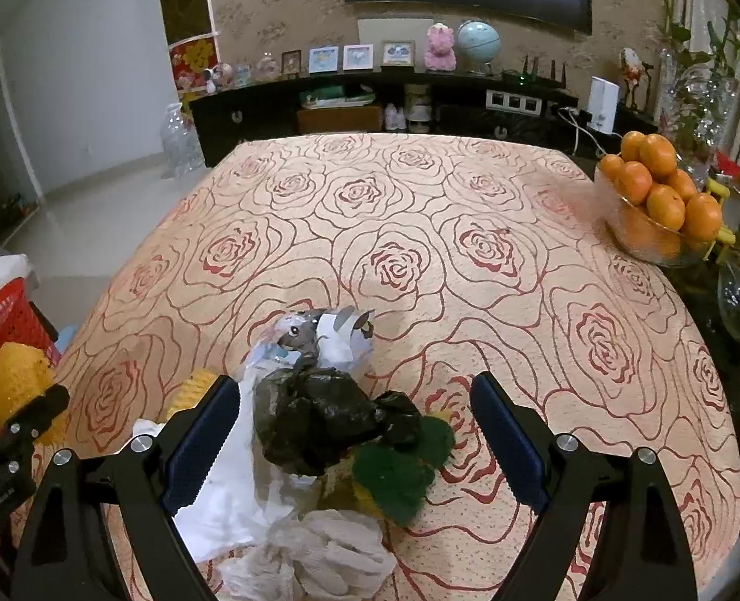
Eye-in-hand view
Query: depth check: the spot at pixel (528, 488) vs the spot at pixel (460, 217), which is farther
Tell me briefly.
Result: I'd go with the spot at pixel (460, 217).
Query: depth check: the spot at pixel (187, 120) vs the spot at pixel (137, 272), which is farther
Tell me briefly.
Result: I'd go with the spot at pixel (187, 120).
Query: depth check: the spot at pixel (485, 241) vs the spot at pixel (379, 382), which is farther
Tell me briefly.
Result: I'd go with the spot at pixel (485, 241).
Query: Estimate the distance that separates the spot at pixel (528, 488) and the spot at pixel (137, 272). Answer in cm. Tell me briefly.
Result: Somewhere around 38.2 centimeters.
